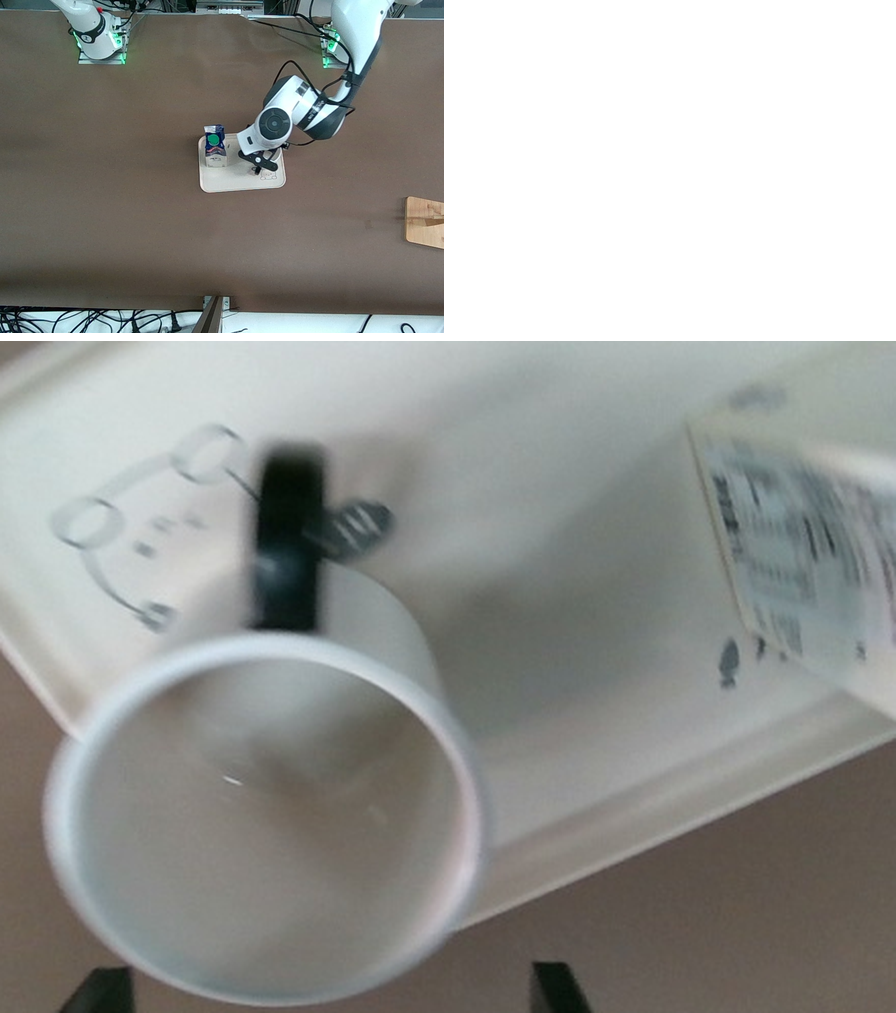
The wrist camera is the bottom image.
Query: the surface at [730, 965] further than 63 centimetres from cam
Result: No
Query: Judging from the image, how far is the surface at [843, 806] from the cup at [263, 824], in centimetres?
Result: 20.7 centimetres
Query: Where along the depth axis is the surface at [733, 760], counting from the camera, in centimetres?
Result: 27.6 centimetres
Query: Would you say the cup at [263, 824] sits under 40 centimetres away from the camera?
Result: Yes
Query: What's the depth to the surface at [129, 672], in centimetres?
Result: 23.8 centimetres
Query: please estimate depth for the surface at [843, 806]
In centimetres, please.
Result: 29.5 centimetres
